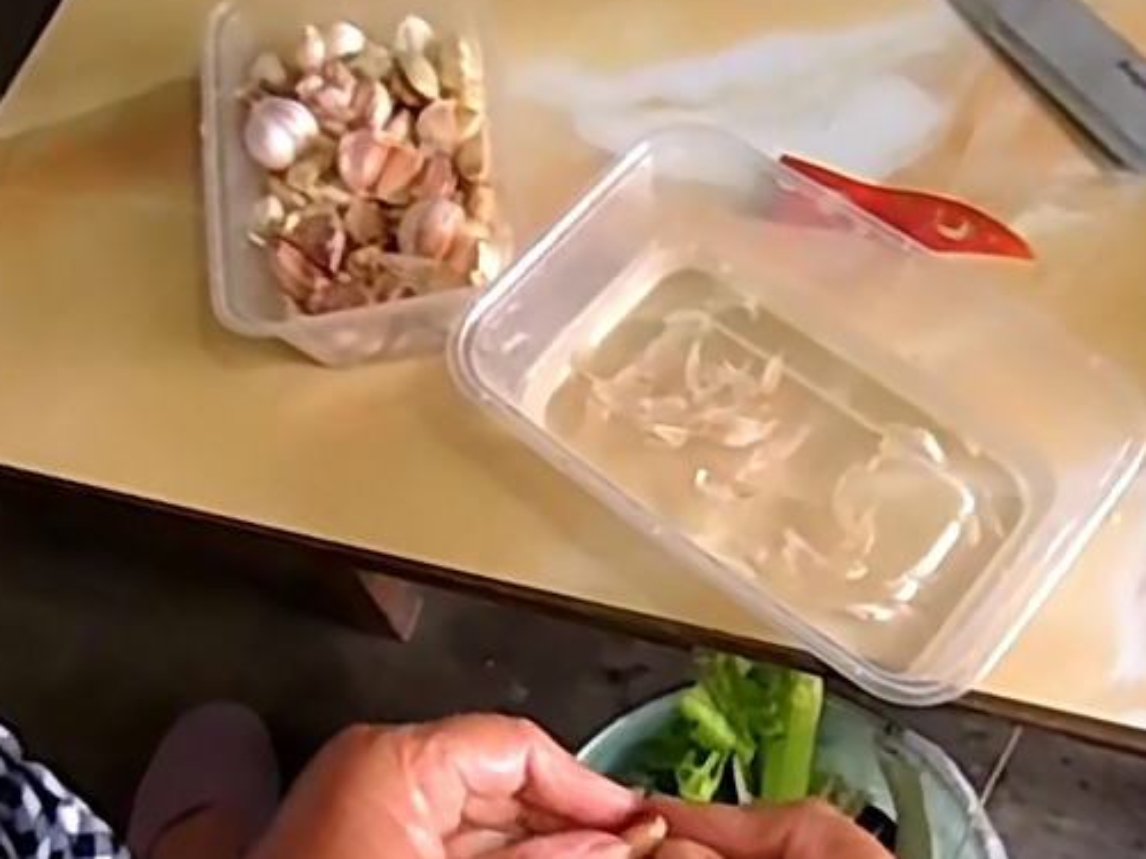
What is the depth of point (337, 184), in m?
0.495
